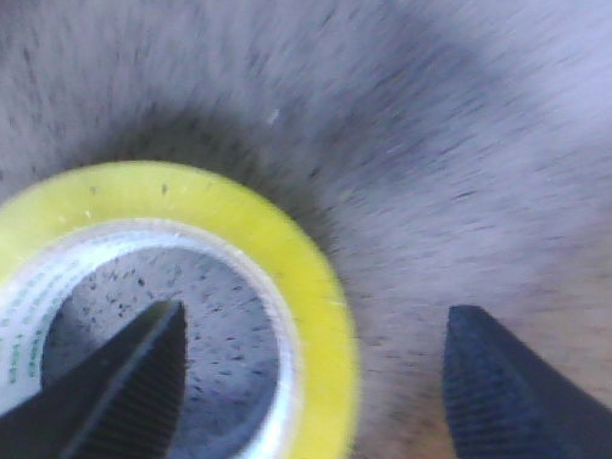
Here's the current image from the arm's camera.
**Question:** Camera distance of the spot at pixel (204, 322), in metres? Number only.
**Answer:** 0.199

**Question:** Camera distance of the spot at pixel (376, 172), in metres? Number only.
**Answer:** 0.212

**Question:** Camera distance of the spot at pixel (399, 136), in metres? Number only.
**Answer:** 0.214

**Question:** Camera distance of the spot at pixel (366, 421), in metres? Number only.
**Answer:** 0.205

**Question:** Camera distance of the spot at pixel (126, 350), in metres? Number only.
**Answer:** 0.097

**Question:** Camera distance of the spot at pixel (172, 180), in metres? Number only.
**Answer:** 0.161

